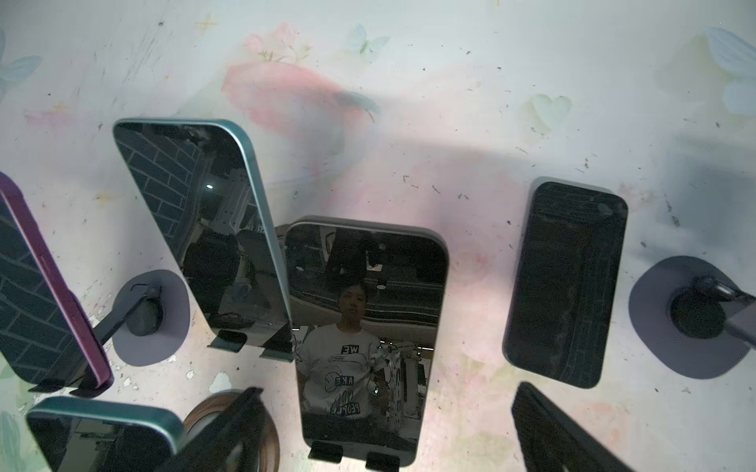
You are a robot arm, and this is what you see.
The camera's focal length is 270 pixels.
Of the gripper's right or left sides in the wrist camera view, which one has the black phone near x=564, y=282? right
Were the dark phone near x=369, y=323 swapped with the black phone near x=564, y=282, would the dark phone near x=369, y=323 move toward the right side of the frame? yes
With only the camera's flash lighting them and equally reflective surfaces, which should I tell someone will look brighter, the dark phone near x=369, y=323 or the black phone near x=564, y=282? the dark phone
